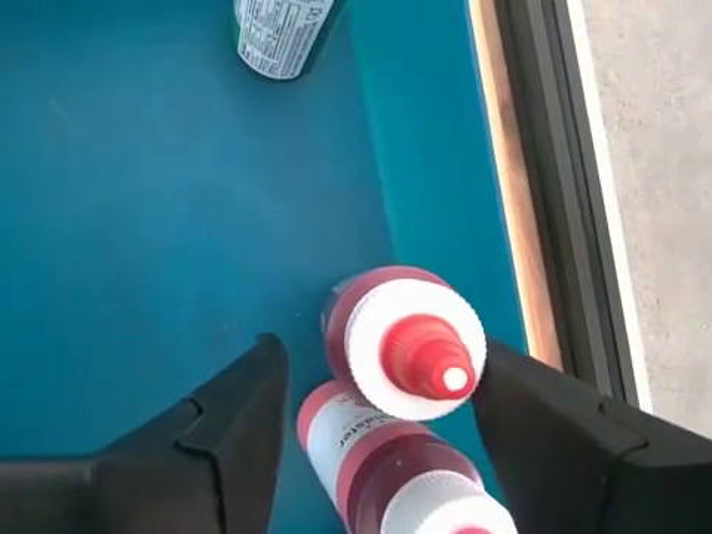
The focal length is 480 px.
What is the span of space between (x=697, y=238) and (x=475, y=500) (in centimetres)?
150.6

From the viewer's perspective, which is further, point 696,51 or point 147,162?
point 696,51

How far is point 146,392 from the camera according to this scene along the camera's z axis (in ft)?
0.575

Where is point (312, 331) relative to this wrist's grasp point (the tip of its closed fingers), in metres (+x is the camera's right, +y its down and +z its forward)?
(-0.023, 0.007, 0.085)

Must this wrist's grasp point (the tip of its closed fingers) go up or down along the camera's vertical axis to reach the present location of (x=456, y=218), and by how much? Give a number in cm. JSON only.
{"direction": "up", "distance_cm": 3.6}

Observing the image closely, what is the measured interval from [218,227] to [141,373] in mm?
61

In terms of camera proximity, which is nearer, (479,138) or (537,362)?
(537,362)

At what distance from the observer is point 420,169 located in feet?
0.610

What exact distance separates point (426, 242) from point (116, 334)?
122 mm

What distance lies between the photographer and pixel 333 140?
19.9cm

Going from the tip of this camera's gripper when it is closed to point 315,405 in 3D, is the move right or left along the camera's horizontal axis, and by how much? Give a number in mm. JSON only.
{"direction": "left", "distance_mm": 20}

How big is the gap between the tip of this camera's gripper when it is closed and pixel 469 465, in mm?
37

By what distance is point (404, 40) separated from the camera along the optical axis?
0.180 meters

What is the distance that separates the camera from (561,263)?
0.736ft

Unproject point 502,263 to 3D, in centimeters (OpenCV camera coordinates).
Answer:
(4.6, -0.1, 15.4)

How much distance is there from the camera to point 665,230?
1.288 meters

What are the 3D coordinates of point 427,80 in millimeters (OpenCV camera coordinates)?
(25, -66, 172)

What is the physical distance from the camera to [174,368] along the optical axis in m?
0.179

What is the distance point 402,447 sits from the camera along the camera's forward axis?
12.1 cm

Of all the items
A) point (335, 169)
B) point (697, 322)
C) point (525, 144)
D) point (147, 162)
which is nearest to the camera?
point (147, 162)

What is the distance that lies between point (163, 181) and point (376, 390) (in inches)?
5.03

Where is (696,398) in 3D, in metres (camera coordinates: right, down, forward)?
(0.891, 0.345, 1.300)

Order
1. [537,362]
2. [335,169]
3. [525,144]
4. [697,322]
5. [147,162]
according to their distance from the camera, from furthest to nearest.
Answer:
[697,322] > [525,144] > [335,169] > [147,162] > [537,362]

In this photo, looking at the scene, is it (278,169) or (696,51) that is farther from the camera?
(696,51)

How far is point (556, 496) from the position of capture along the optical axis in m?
0.073

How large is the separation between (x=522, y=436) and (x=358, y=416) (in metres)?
0.067

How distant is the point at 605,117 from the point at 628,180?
16.8cm
